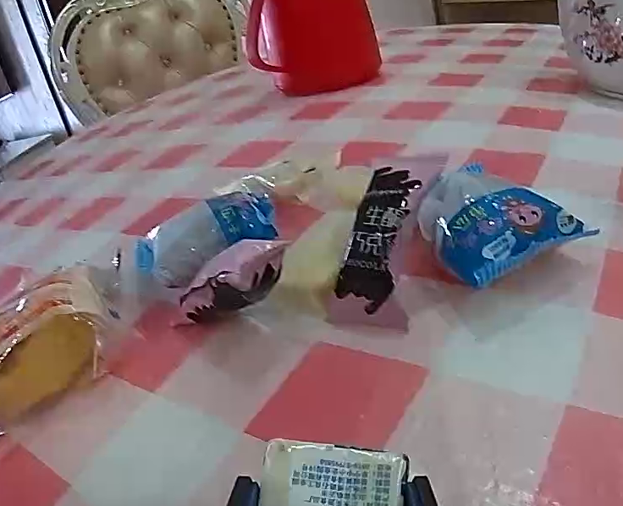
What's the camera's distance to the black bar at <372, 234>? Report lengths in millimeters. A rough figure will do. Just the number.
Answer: 224
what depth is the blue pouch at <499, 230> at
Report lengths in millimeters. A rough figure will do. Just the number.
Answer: 220
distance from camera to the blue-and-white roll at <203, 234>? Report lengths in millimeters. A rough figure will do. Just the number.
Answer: 278
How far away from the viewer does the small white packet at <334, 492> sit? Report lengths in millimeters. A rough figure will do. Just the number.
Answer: 114
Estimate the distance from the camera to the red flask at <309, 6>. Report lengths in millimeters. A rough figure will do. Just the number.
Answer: 563
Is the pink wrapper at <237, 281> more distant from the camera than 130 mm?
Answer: yes
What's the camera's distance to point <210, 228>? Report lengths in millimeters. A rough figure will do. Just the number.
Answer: 280
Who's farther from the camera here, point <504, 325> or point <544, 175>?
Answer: point <544, 175>
